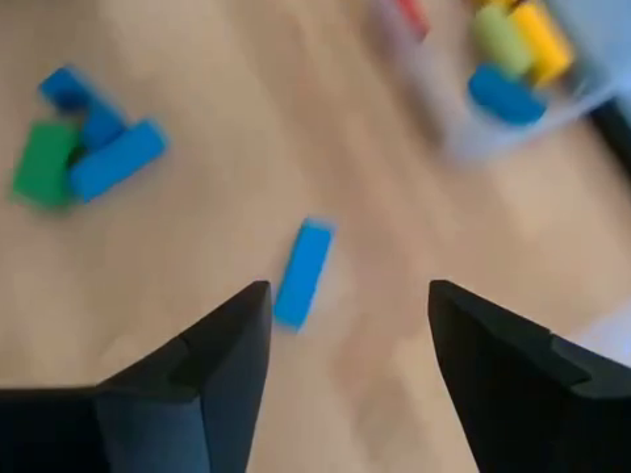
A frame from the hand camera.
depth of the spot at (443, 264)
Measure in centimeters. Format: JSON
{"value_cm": 32.7}
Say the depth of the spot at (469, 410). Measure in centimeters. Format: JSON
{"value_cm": 8.7}
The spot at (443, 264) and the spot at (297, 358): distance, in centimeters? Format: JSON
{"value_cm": 13.0}
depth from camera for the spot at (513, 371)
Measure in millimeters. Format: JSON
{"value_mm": 72}
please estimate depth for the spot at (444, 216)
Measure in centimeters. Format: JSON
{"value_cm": 33.5}
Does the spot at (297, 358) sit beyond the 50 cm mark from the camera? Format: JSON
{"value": false}
